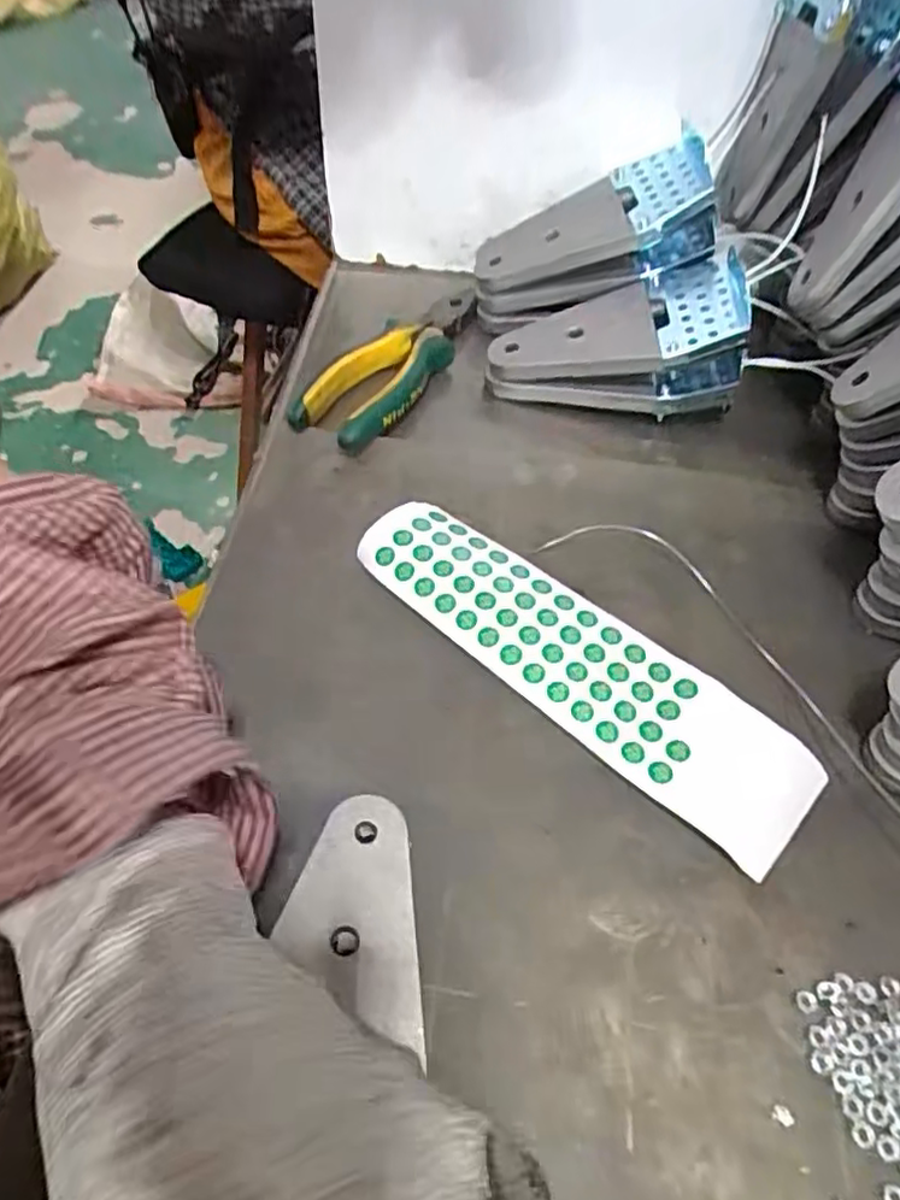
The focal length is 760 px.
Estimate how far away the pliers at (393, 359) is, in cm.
44.7
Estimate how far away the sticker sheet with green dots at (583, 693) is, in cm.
33.6
